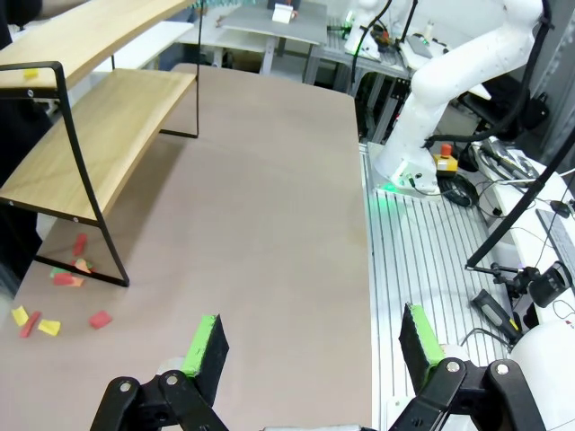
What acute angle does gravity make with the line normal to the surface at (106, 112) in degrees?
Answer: 1
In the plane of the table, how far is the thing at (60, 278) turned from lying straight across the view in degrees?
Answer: 9
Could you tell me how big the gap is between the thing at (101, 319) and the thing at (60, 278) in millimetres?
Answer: 72
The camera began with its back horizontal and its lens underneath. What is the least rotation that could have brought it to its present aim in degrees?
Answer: 43
